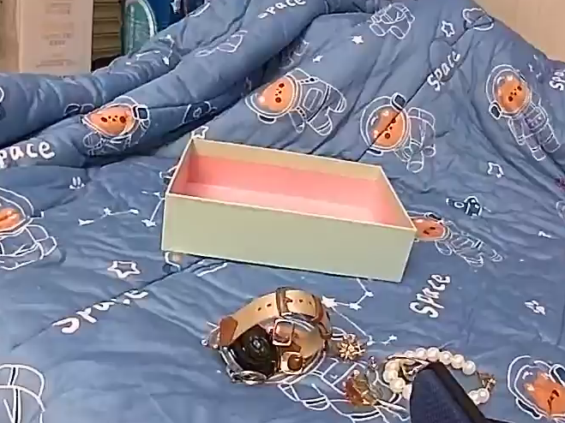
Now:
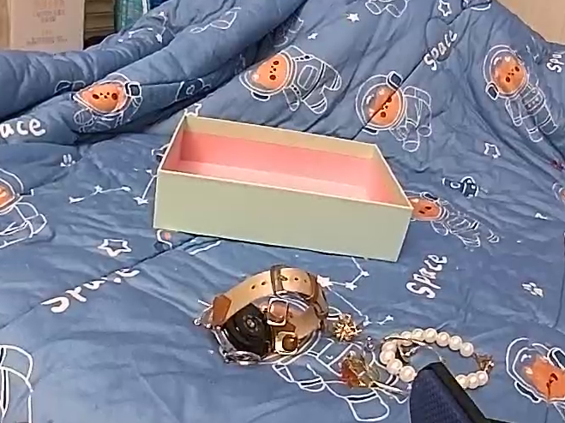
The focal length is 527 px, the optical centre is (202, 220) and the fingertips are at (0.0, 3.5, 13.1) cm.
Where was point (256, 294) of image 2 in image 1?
[262, 316]
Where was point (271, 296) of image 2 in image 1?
[276, 318]
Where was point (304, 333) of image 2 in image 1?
[309, 353]
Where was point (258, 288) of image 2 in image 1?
[264, 310]
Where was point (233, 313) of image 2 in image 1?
[240, 334]
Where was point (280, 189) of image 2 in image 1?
[286, 212]
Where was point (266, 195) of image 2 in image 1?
[272, 218]
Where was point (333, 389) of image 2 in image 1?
[337, 407]
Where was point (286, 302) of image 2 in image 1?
[292, 323]
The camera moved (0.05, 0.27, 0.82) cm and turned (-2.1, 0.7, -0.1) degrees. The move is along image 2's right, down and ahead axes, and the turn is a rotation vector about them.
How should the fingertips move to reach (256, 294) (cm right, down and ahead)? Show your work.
In image 1: (262, 316)
Lens distortion: small
With the camera's turn undone = (262, 316) rotated by (2.1, -0.7, 0.1) degrees = (255, 296)
Shift in y = 296 - 294 = 2 px, too small to triangulate
Depth ≈ 27.5 cm
Right of the camera = (x - centre x) × depth / focal length = (256 - 202) × 27.5 / 527 = 2.8 cm
Down from the camera = (y - centre y) × depth / focal length = (294 - 220) × 27.5 / 527 = 3.9 cm
Offset = (right, down, depth) - fingertips = (2.8, 3.9, 27.5) - (0.0, 3.5, 13.1) = (2.8, 0.4, 14.4) cm
Would closing now pinch that exact spot? no
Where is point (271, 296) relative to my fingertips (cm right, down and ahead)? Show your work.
In image 1: (276, 318)
Lens distortion: small
With the camera's turn undone = (276, 318) rotated by (2.1, -0.7, 0.1) degrees = (269, 298)
Shift in x = 269 - 271 = -2 px, too small to triangulate
Depth ≈ 27.4 cm
Right of the camera = (x - centre x) × depth / focal length = (271 - 202) × 27.4 / 527 = 3.6 cm
Down from the camera = (y - centre y) × depth / focal length = (296 - 220) × 27.4 / 527 = 4.0 cm
Offset = (right, down, depth) - fingertips = (3.6, 4.0, 27.4) - (0.0, 3.5, 13.1) = (3.6, 0.5, 14.3) cm
Would closing now pinch that exact spot? no
